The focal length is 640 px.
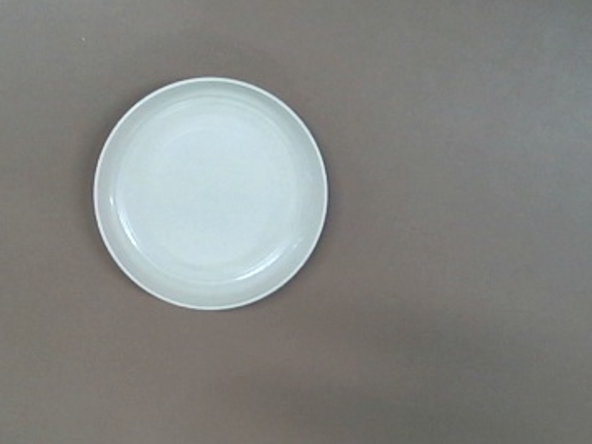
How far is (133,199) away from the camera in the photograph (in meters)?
0.554

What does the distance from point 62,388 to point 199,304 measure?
16.2 centimetres

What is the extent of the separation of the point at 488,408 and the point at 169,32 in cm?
45.7

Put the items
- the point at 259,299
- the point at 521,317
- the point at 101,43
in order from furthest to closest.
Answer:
the point at 521,317 → the point at 259,299 → the point at 101,43

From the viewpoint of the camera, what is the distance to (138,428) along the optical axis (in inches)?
23.54

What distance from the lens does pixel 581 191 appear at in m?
0.607

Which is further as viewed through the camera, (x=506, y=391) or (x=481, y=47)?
(x=506, y=391)

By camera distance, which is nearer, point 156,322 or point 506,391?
point 156,322

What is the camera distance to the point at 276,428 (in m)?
0.615

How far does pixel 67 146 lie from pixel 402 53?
0.972ft

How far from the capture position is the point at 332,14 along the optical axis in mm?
552

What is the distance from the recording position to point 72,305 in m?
0.569

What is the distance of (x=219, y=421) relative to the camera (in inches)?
23.89

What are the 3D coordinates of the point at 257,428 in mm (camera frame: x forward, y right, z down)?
(612, -37, 200)

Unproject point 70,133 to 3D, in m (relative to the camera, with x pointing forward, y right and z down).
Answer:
(0.541, -0.196, -0.077)

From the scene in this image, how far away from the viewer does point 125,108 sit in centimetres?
54.4

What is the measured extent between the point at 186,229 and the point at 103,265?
3.30 inches

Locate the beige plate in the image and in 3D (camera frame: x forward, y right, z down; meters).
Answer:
(211, 194), at (0.562, -0.075, -0.024)
